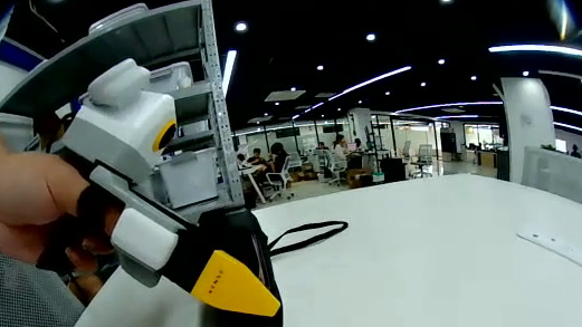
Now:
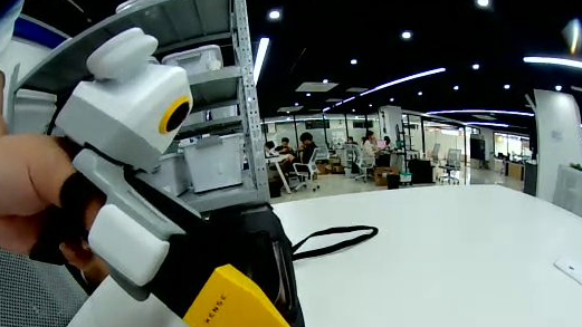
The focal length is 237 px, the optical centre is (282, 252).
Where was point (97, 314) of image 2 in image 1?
[97, 319]
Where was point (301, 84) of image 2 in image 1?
[269, 94]
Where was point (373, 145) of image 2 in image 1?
[344, 148]
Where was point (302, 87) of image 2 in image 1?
[270, 97]
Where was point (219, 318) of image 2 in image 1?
[219, 289]
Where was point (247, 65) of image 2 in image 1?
[216, 80]
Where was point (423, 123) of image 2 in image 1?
[393, 122]
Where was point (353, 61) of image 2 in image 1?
[319, 67]
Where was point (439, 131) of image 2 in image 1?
[409, 128]
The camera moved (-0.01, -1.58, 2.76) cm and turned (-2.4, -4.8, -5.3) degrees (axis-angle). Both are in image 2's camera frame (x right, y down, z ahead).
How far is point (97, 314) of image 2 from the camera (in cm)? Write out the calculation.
Match in image 1: (97, 319)
Lens distortion: too large to triangulate
Depth: about 18.8 cm
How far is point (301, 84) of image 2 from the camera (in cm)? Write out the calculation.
Match in image 1: (269, 94)
Lens distortion: too large to triangulate
Depth: about 436.4 cm
